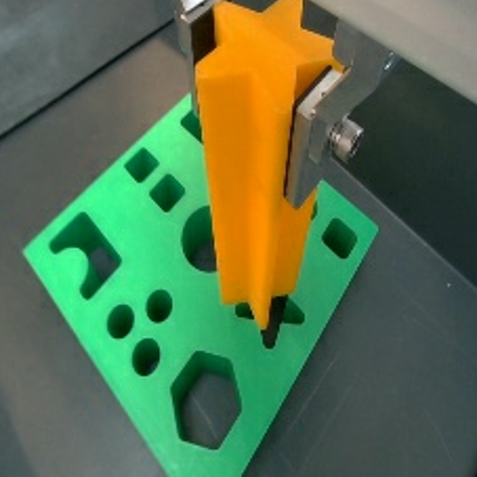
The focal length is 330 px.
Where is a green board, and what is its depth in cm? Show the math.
Pixel: (118, 303)
Endpoints: (63, 213), (303, 364)
Apparent span = sqrt((303 - 63)^2 + (364 - 213)^2) = 284 px
Real span: about 23.5 cm
Depth = focal length * real span / apparent span = 330 * 23.5 / 284 = 27.3 cm
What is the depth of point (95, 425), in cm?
27.4
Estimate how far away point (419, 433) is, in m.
0.275
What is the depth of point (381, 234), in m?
0.357
